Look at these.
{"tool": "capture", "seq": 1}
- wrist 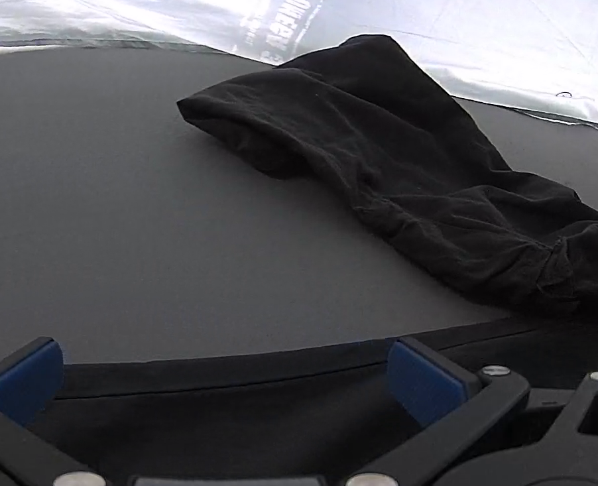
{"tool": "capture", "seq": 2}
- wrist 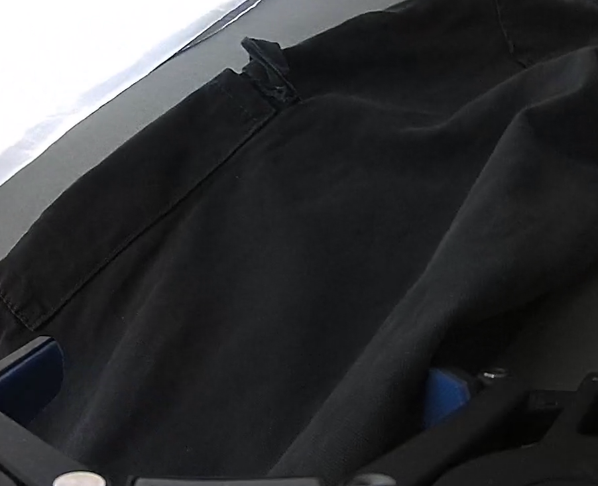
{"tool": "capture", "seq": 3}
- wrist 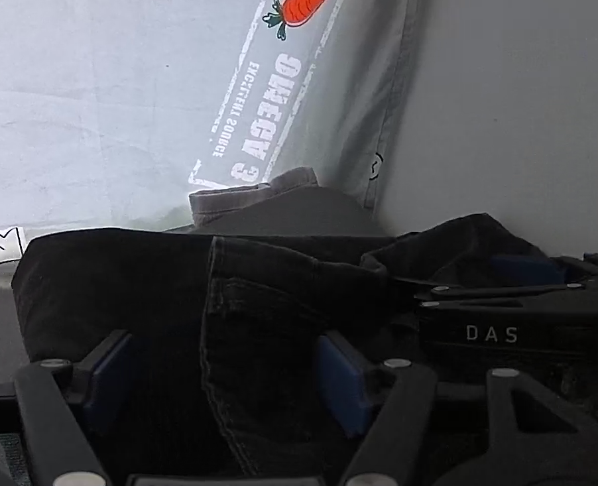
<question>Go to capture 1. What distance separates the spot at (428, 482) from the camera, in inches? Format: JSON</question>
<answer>{"answer_in": 2.6}</answer>
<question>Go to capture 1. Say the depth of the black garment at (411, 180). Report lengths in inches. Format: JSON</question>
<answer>{"answer_in": 19.2}</answer>
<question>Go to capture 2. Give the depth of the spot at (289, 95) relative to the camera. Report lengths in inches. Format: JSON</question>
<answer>{"answer_in": 10.4}</answer>
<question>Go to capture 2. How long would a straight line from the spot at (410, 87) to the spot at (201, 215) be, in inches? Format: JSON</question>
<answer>{"answer_in": 5.7}</answer>
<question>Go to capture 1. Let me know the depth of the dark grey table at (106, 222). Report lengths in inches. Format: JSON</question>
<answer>{"answer_in": 15.8}</answer>
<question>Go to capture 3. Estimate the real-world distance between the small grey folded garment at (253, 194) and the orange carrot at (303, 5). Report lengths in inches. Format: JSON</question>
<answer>{"answer_in": 6.6}</answer>
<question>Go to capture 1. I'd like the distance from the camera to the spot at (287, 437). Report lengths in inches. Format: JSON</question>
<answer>{"answer_in": 11.6}</answer>
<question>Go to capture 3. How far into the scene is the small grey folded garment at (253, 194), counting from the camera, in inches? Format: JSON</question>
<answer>{"answer_in": 17.1}</answer>
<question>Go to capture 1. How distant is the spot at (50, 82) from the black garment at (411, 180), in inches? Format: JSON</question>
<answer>{"answer_in": 17.2}</answer>
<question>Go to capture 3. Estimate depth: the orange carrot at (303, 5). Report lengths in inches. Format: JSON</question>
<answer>{"answer_in": 14.0}</answer>
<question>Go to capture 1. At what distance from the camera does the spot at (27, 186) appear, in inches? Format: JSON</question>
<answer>{"answer_in": 16.1}</answer>
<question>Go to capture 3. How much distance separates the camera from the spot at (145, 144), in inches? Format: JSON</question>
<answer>{"answer_in": 13.2}</answer>
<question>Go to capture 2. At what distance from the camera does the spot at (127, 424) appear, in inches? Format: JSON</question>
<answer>{"answer_in": 7.6}</answer>
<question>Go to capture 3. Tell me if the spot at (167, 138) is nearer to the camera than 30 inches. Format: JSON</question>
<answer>{"answer": true}</answer>
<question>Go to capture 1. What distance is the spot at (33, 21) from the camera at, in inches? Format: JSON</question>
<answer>{"answer_in": 22.7}</answer>
